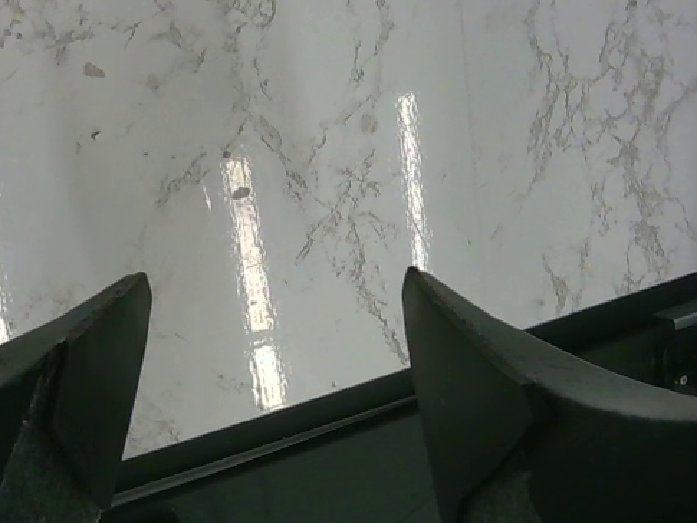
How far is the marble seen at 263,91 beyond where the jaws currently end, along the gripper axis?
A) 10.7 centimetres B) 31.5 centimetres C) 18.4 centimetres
C
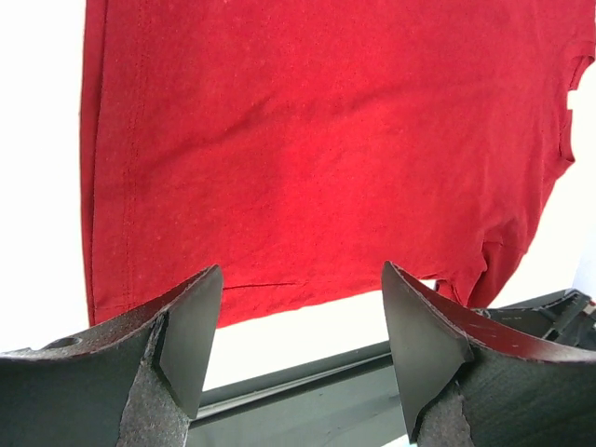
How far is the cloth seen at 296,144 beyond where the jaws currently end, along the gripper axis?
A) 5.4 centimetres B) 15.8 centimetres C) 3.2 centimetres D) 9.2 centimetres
B
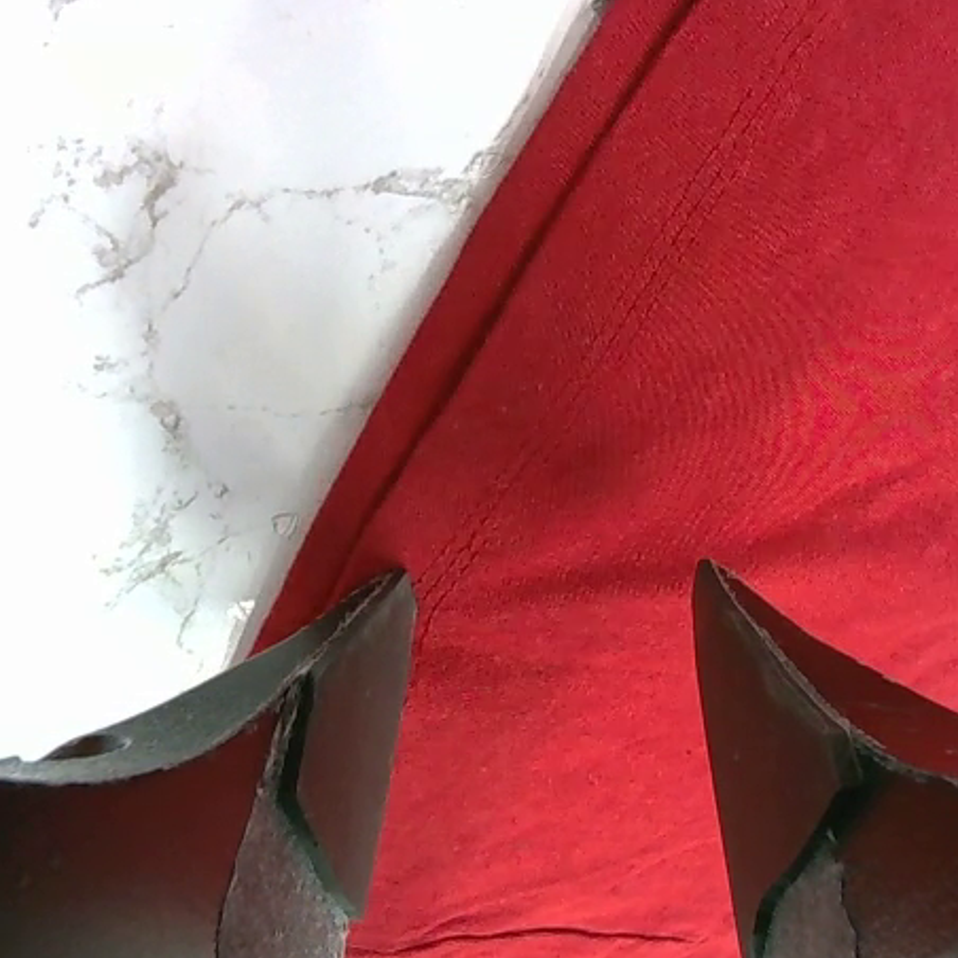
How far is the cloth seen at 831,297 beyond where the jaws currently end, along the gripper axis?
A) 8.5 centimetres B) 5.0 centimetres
B
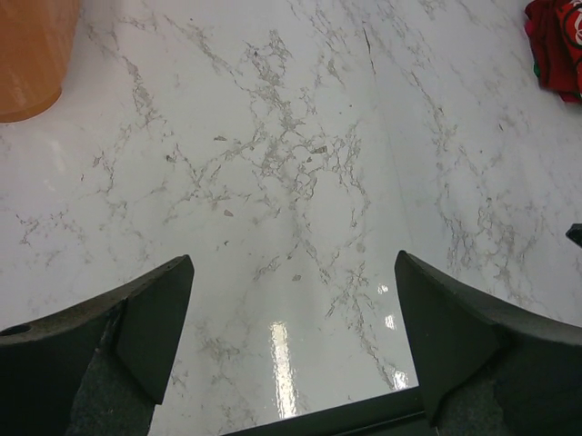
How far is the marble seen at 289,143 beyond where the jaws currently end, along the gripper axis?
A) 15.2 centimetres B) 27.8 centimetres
B
